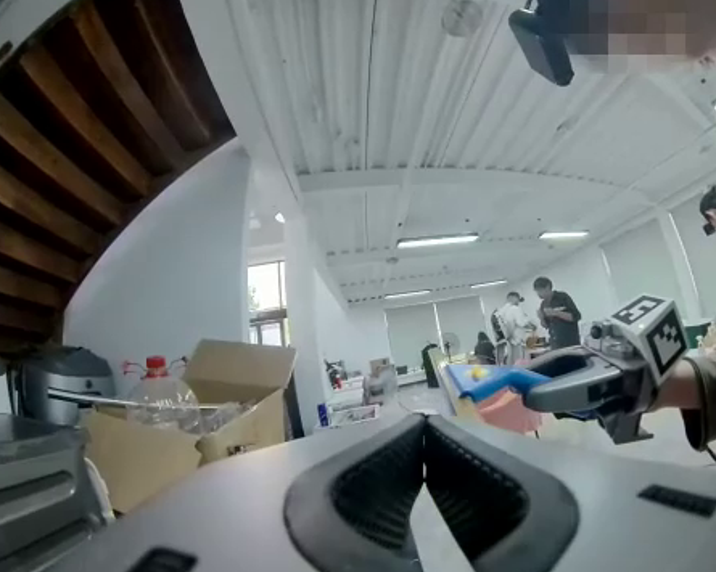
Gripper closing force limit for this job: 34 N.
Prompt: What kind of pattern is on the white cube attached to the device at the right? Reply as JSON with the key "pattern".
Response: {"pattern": "black and white square fiducial-style markers"}

Prompt: In terms of distance from the camera, by what margin does the spot at (583, 251) exceed the spot at (364, 105)? Reply in plain English.
Response: 2.22 meters.

Prompt: How far is the point at (512, 379) from me, looking through this camera? Reply in plain English.
Response: It's roughly 0.19 meters from the lens.

Prompt: Okay, the spot at (338, 211) versus the spot at (464, 341): which one's closer to the camera? Reply in plain English.
Response: The spot at (338, 211), by the look of it.

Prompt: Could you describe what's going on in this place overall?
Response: This is a bright indoor space with a white ribbed ceiling, strip lights and wooden stairs overhead at the left. An open cardboard box and a clear bottle sit on the left, while a handheld device with a marker cube is at the right. A few people are gathered in the background.

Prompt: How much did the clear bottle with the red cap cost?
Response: Can't tell from the photo.

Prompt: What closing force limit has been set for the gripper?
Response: The gripper's closing force limit is 34 N.

